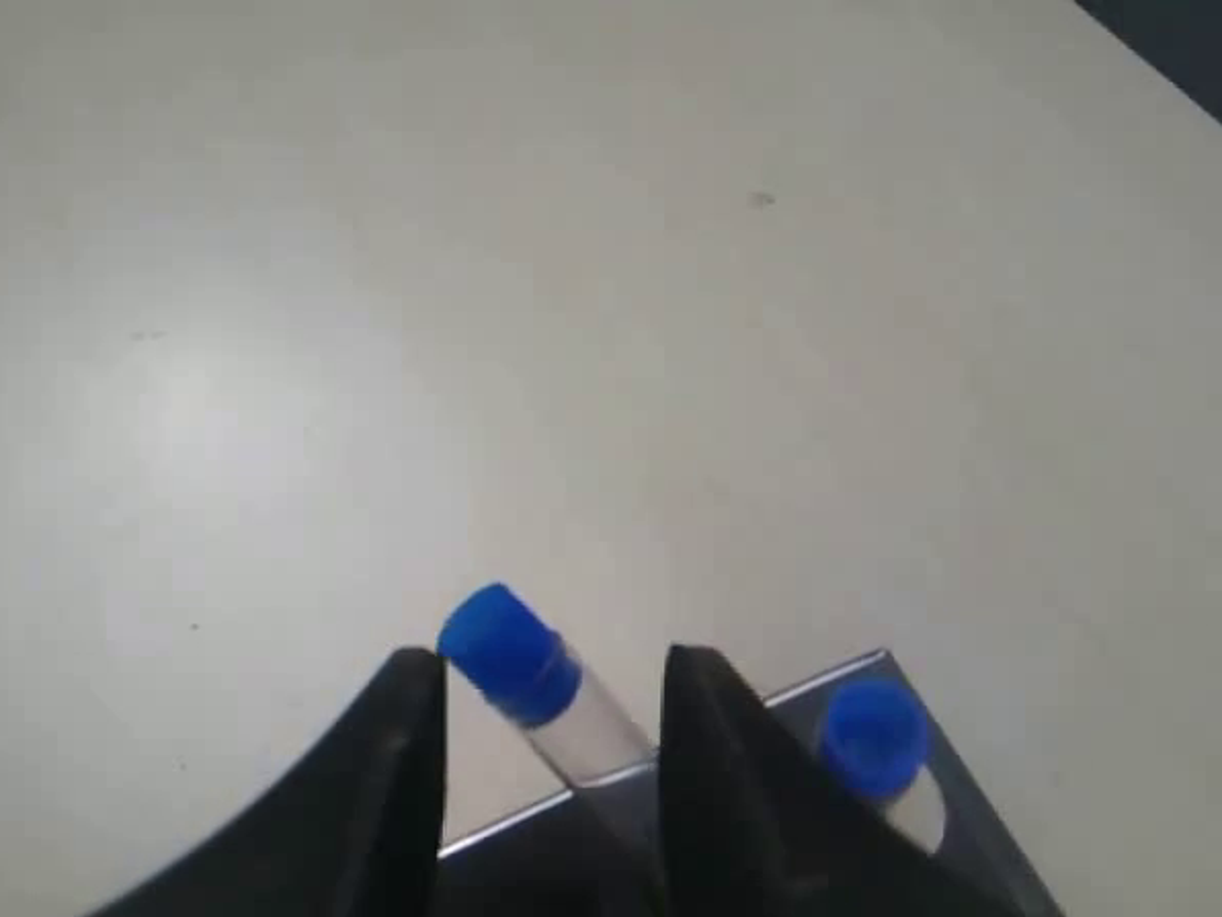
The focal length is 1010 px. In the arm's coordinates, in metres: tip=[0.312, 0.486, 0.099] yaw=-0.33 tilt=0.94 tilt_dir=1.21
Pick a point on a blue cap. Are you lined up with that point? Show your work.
Blue cap: pixel (499, 645)
Going straight down, the gripper lands at: (545, 794)
Error right in the picture ≈ -0.008 m
Error up in the picture ≈ 0.004 m
Picture right, in the arm's axes = (cos(yaw), sin(yaw)) = (cos(-0.33), sin(-0.33)) = (0.946, -0.324)
Picture up, in the arm's axes = (-sin(yaw), cos(yaw)) = (0.324, 0.946)
Move = error right × picture right + error up × picture up = -0.008 × (0.946, -0.324) + 0.004 × (0.324, 0.946) = (-0.006, 0.006) m
Goal = tip + move = (0.312, 0.486) + (-0.006, 0.006) = (0.306, 0.492) m
Length of the move = √((-0.006)² + 0.006²) = 0.008 m
Lined up (within 0.02 m)? 0.008 < 0.02, so yes
